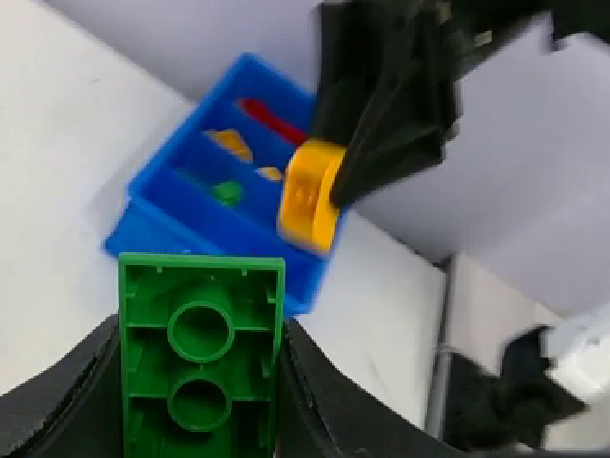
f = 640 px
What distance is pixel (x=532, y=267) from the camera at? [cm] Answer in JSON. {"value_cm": 91.7}
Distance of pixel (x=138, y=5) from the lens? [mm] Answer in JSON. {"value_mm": 815}
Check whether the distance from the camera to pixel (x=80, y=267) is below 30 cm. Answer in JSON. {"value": false}
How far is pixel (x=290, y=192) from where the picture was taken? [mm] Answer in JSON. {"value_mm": 393}
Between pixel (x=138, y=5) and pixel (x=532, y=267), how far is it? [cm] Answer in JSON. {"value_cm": 63.4}
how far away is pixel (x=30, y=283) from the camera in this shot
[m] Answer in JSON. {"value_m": 0.534}
